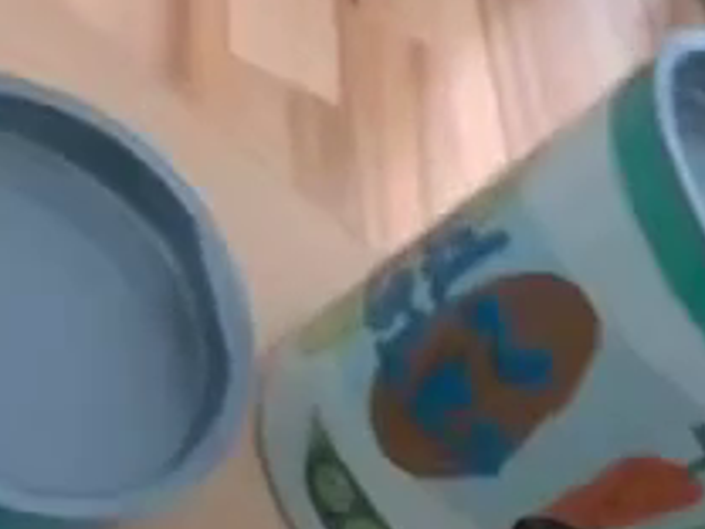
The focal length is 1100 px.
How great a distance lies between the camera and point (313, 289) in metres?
0.23

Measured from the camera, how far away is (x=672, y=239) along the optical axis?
0.464 ft

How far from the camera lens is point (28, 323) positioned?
14.4 cm

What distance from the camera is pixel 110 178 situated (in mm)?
163

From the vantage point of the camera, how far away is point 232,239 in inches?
8.61

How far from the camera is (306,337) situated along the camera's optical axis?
0.19 meters

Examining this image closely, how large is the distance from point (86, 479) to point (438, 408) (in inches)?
2.14

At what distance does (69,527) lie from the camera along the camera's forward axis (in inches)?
5.01

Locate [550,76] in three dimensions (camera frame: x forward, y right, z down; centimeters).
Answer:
(44.6, 7.0, -6.9)

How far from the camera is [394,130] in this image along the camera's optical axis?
35.9 cm

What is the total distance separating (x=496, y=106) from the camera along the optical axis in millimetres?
407

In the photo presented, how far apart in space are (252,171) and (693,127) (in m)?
0.09

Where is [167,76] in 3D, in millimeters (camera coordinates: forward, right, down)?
(302, -51, -51)

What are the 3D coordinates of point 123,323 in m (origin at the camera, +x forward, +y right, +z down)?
(0.154, -0.033, 0.008)

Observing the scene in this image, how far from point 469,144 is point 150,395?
249 millimetres
